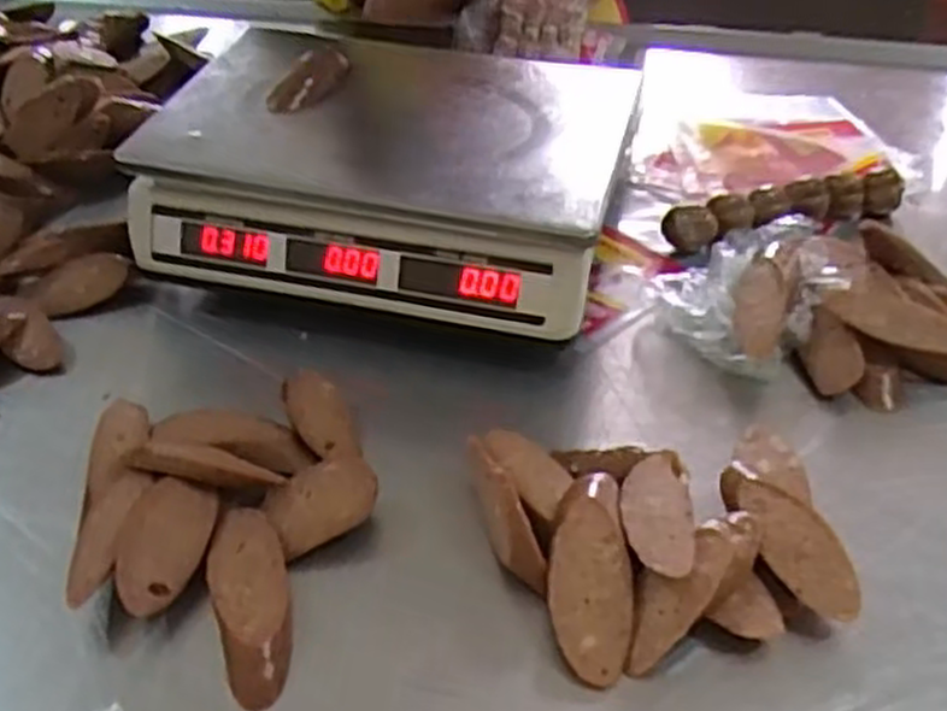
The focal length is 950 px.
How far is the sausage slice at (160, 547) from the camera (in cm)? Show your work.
Edge pixels: (189, 481), (134, 617)
True span ≈ 7.5 cm
Apparent span = sqrt((189 - 134)^2 + (617 - 481)^2) = 147 px
Distance = focal length * true span / apparent span = 950 * 7.5 / 147 = 48.5 cm
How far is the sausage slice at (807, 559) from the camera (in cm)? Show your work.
Edge pixels: (745, 480), (856, 619)
True span ≈ 8.9 cm
Apparent span = sqrt((856 - 745)^2 + (619 - 480)^2) = 178 px
Distance = focal length * true span / apparent span = 950 * 8.9 / 178 = 47.5 cm
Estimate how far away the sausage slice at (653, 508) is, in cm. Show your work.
Edge pixels: (653, 453), (674, 578)
True span ≈ 6.5 cm
Apparent span = sqrt((674 - 653)^2 + (578 - 453)^2) = 127 px
Distance = focal length * true span / apparent span = 950 * 6.5 / 127 = 48.6 cm
